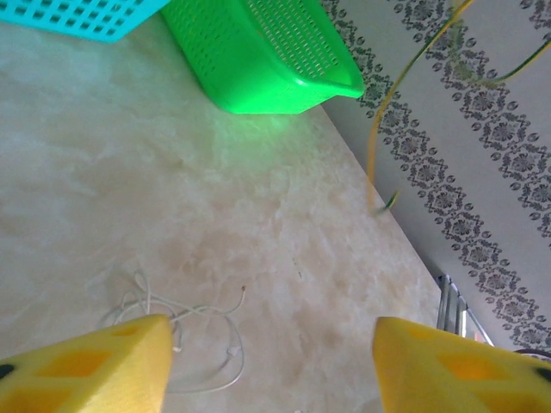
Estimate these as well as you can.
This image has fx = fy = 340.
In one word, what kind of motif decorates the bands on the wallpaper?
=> Floral
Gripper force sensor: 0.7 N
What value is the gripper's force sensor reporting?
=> The gripper's force sensor reads 0.7 N.
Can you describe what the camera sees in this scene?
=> Two yellow gripper fingers reach in over a pale, marbled surface with a tangled white cord lying on it. A bright green basket and part of a light blue one sit toward the top, beside patterned wallpaper. A yellow-green wire hangs down on the right, and some metal rods are near the right edge.
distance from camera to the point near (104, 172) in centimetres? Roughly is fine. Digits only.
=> 23
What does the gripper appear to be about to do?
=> It may be about to pick up the white cord, though the photo alone doesn't make that certain.
